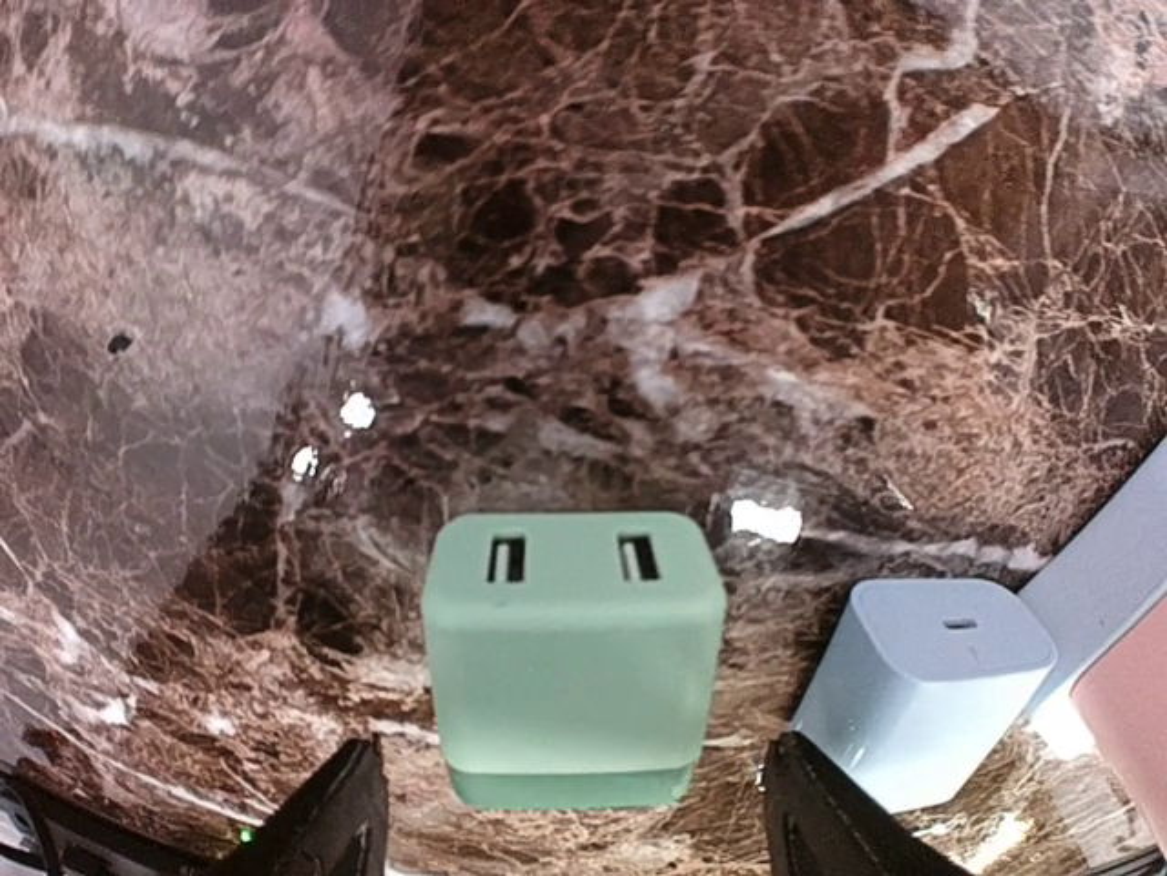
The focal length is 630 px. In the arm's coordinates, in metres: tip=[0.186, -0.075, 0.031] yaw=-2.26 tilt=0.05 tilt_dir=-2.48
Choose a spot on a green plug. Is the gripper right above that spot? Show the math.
Green plug: at (571, 657)
Going straight down, the gripper lands at: (582, 772)
Gap right in the picture ≈ -0.001 m
Gap up in the picture ≈ 0.030 m
Picture right, in the arm's axes = (cos(yaw), sin(yaw)) = (cos(-2.26), sin(-2.26)) = (-0.636, -0.772)
Picture up, in the arm's axes = (-sin(yaw), cos(yaw)) = (0.772, -0.636)
Move = gap right × picture right + gap up × picture up = -0.001 × (-0.636, -0.772) + 0.030 × (0.772, -0.636) = (0.024, -0.018) m
New position = tip + move = (0.186, -0.075) + (0.024, -0.018) = (0.210, -0.093) m
Length of the move = √(0.024² + (-0.018)²) = 0.030 m
Lined up (within 0.02 m)? 0.030 ≥ 0.02, so no
